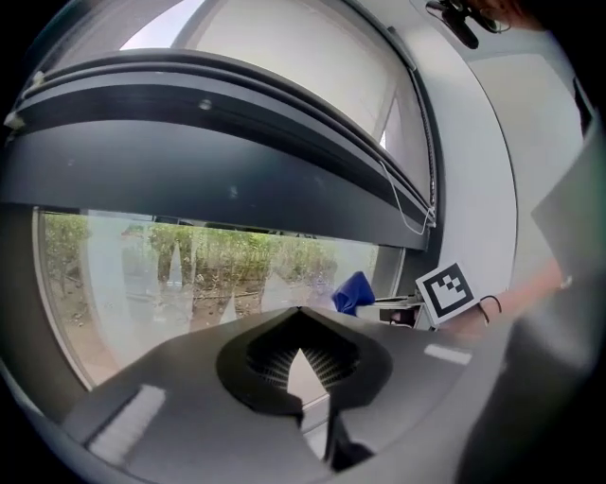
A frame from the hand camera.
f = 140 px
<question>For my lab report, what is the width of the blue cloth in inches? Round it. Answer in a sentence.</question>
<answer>The blue cloth is roughly 3 inches across.</answer>
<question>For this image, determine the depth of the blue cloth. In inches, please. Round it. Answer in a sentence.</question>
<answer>The estimated depth of the blue cloth from the camera is 9 inches.</answer>
